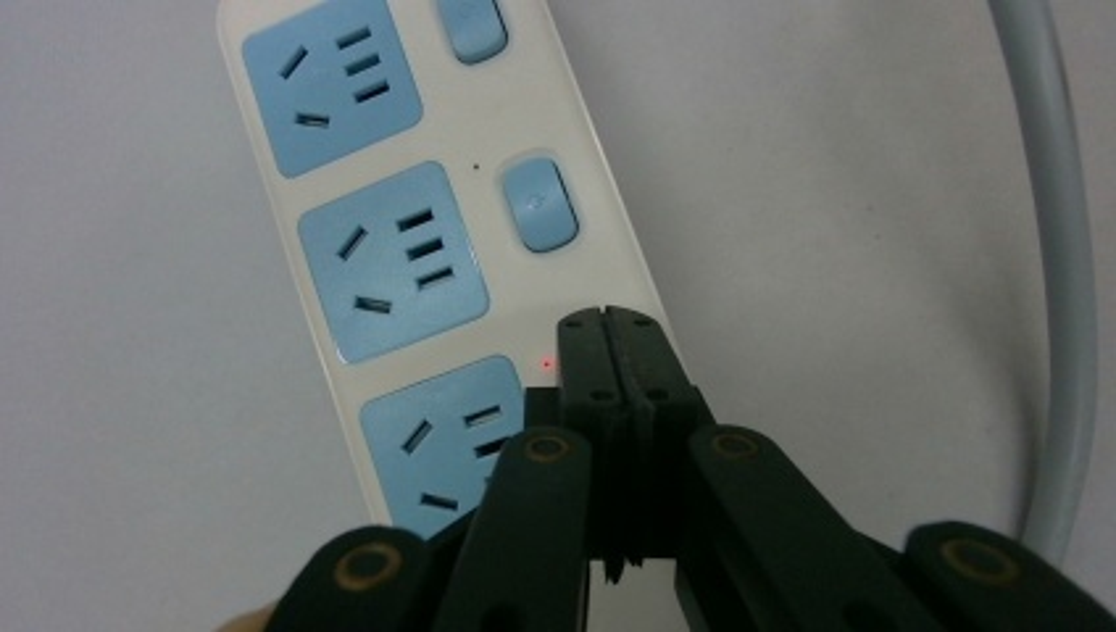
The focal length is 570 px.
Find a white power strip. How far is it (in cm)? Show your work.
Position in the image: (396, 238)
Endpoints: (293, 278), (609, 176)
Span in pixels = sqrt((609 - 293)**2 + (278 - 176)**2) = 332 px
Physical span ~ 7.0 cm
Distance = focal length * physical span / span in pixels = 570 * 7.0 / 332 = 12.0 cm
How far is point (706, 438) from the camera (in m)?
0.07
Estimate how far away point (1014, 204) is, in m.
0.13
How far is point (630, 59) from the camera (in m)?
0.14
